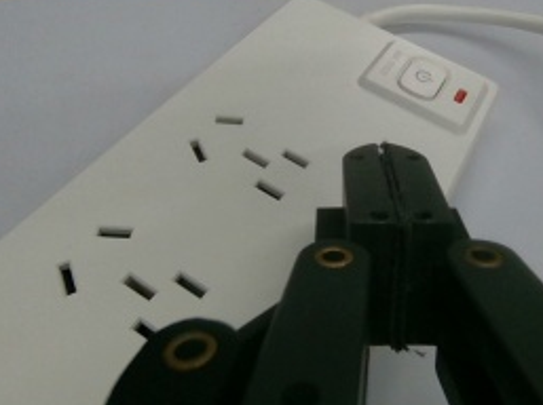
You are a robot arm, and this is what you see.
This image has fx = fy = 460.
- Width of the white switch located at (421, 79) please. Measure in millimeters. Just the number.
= 13
